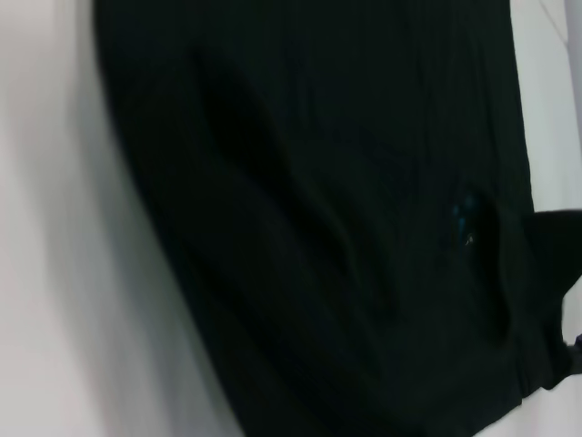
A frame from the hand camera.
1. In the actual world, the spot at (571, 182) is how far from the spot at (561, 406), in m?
0.327 metres
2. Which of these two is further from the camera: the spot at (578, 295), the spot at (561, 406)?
The spot at (578, 295)
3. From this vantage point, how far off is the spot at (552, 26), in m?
0.769 metres
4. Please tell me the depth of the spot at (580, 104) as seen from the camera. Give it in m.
0.862 metres
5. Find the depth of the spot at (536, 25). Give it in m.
0.684 metres
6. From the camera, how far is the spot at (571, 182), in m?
0.759 metres
